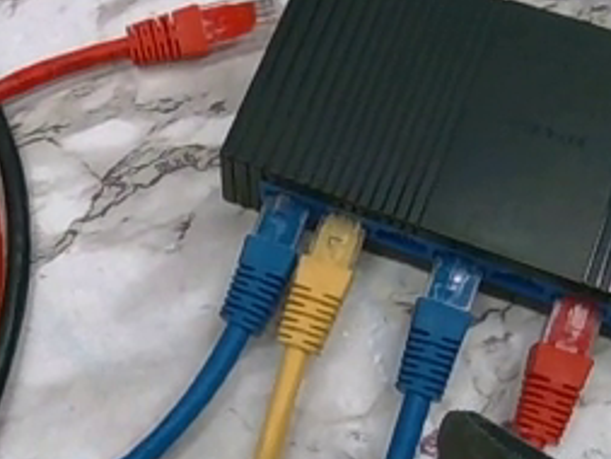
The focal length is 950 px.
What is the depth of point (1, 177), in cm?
26.2
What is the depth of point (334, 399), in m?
0.236
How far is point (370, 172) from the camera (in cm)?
22.4
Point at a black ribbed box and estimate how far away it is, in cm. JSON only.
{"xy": [588, 158], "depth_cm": 21.9}
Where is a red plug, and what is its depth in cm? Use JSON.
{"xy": [561, 361], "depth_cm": 21.6}
